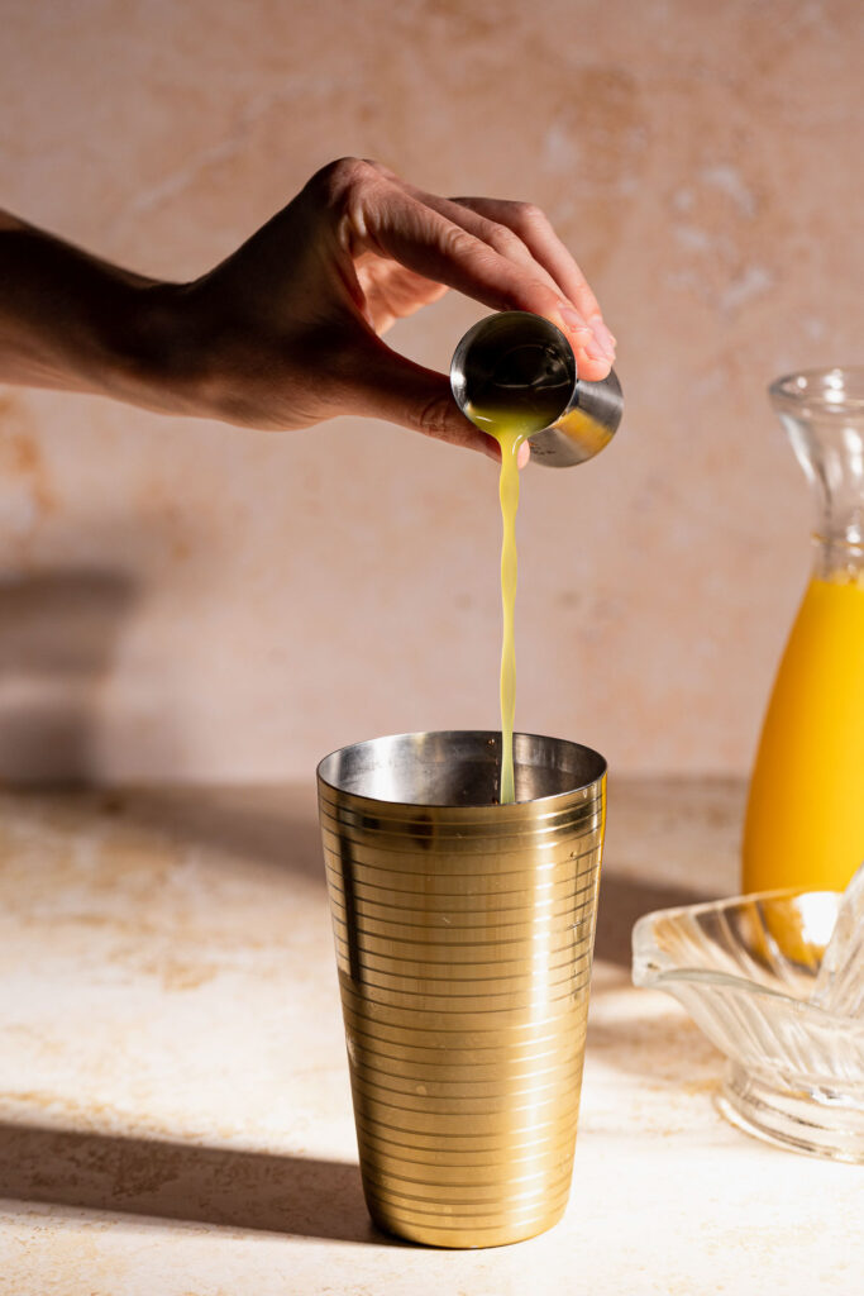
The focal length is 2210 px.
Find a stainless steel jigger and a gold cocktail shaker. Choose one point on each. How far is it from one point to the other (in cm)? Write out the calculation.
Stainless steel jigger: pixel (535, 387), depth: about 70.4 cm
Gold cocktail shaker: pixel (466, 972), depth: about 66.2 cm
Gap across the image: about 18.2 cm
Depth gap = 70.4 - 66.2 = 4.2 cm
Straight-line distance = sqrt(gap across the image^2 + depth gap^2) = sqrt(18.2^2 + 4.2^2) = 18.7 cm
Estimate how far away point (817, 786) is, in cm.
89.8
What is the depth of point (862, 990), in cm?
78.1
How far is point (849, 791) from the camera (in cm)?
89.1
